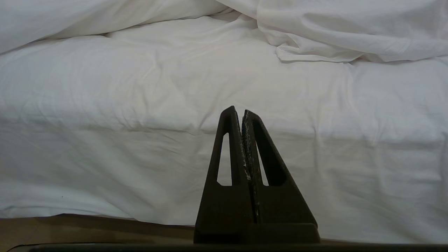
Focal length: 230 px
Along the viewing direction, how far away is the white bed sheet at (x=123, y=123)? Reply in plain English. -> 31.4 cm or so.
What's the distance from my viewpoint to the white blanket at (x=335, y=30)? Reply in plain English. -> The camera is 31.8 cm from the white blanket at (x=335, y=30).
